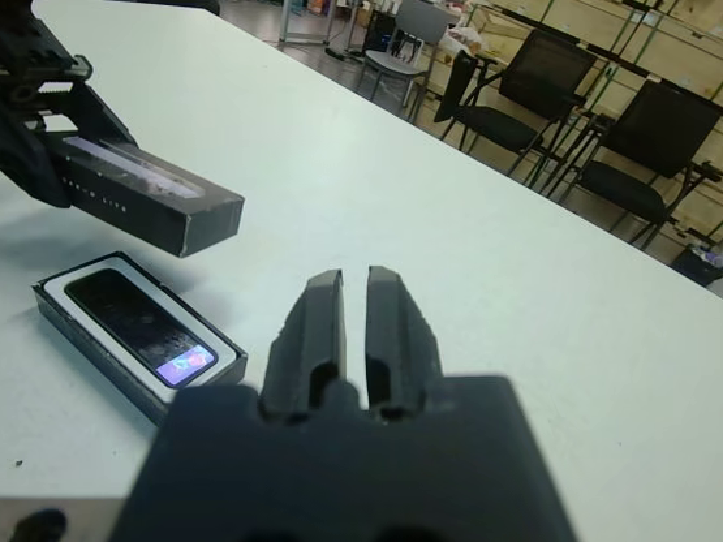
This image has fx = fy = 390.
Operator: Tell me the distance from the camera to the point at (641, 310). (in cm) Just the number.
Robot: 43.6
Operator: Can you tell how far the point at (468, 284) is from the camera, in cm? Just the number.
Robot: 36.6
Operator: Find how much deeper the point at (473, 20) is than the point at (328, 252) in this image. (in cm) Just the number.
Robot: 228.6
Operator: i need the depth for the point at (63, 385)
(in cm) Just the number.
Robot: 17.9
